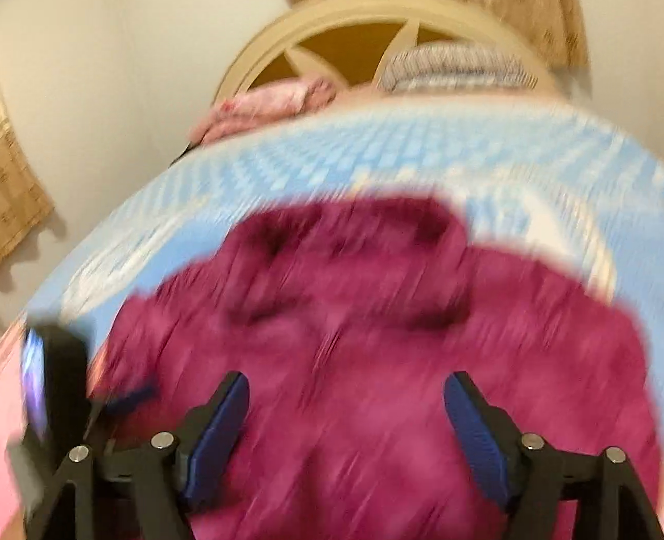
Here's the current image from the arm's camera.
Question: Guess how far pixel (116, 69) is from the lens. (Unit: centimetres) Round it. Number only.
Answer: 135

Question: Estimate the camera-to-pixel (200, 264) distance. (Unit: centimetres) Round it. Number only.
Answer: 30

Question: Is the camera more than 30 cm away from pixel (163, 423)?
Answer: Nope

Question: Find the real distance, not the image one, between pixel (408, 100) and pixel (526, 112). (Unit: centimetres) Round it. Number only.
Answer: 39

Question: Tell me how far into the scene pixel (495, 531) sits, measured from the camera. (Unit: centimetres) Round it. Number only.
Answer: 9

